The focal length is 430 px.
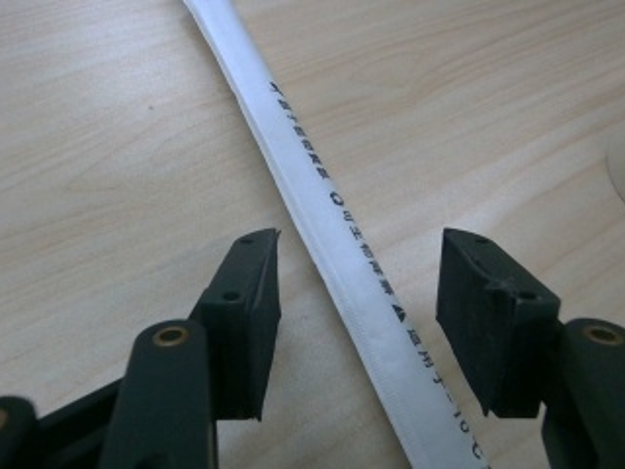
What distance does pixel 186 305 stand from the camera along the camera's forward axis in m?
0.117

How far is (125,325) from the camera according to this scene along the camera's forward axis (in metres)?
0.114

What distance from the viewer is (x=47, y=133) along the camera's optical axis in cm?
14.2

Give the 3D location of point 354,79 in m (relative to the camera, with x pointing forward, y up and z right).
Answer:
(0.154, 0.057, 0.015)

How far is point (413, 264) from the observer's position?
0.400 feet

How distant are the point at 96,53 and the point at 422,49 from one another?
0.402 feet

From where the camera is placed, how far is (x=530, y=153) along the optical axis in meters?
0.140

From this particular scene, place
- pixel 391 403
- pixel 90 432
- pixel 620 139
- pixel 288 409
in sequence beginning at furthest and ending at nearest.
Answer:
pixel 620 139
pixel 288 409
pixel 391 403
pixel 90 432

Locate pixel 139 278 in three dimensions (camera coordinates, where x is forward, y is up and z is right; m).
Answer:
(0.120, -0.012, -0.048)

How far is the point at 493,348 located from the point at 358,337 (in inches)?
1.08

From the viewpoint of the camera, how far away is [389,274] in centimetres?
12.1

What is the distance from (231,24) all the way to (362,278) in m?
0.115

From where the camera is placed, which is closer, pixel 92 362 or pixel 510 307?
pixel 510 307

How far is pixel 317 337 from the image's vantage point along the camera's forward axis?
112 millimetres

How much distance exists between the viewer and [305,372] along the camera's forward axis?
0.356 feet

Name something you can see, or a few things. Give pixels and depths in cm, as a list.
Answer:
- stick [305, 163]: 11.1 cm

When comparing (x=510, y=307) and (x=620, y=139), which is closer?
(x=510, y=307)

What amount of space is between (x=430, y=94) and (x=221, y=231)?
0.089 meters
